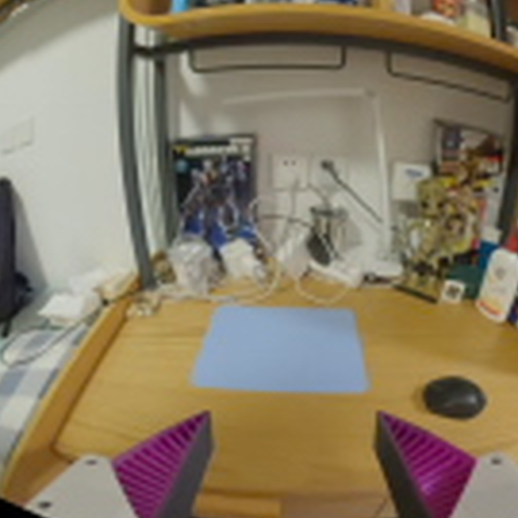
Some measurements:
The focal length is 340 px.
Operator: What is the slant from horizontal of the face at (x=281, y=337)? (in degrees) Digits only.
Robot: 0
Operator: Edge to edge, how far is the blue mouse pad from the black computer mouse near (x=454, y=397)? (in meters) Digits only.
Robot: 0.087
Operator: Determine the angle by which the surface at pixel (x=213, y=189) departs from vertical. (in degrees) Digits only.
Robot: 0
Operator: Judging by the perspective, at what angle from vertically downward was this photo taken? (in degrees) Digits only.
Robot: 64
